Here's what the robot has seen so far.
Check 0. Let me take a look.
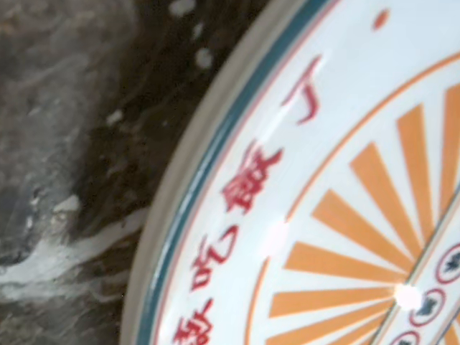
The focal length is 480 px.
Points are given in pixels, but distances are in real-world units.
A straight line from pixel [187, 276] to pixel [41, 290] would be 3.4 cm long.
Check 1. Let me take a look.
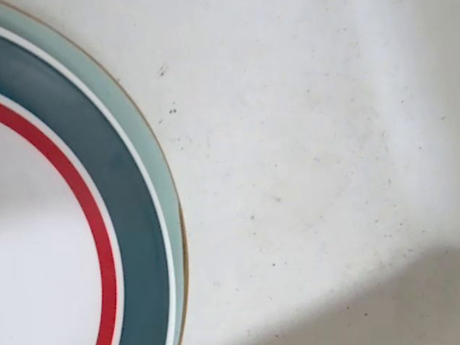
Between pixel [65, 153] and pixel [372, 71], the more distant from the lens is pixel [372, 71].
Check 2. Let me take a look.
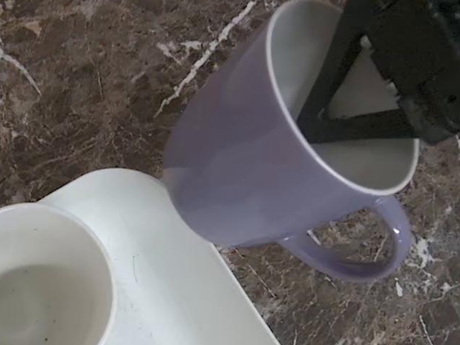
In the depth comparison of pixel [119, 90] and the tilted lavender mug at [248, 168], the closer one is the tilted lavender mug at [248, 168].
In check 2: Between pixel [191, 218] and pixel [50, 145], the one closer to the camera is pixel [191, 218].
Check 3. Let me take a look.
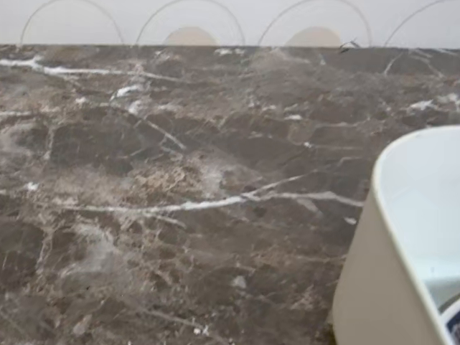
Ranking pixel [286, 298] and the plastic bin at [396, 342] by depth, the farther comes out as pixel [286, 298].
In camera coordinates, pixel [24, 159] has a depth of 30.4 cm.
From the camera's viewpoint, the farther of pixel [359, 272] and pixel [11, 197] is pixel [11, 197].
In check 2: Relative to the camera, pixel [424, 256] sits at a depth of 48.1 cm.
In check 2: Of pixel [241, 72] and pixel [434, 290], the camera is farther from pixel [434, 290].
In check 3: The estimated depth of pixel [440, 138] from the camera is 23.2 cm.
